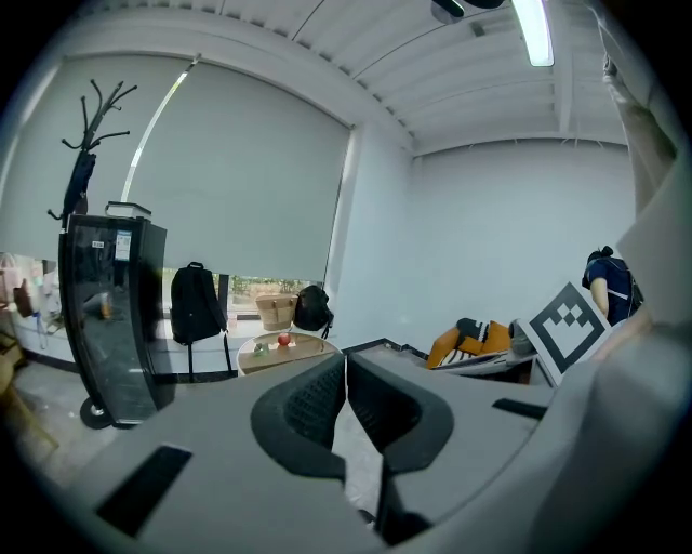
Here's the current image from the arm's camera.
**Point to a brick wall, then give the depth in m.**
I can't spot any brick wall.

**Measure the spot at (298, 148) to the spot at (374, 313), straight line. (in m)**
1.97 meters

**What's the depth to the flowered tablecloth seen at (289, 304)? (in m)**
The camera can't see the flowered tablecloth from here.

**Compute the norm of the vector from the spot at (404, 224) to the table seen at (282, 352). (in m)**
2.06 meters

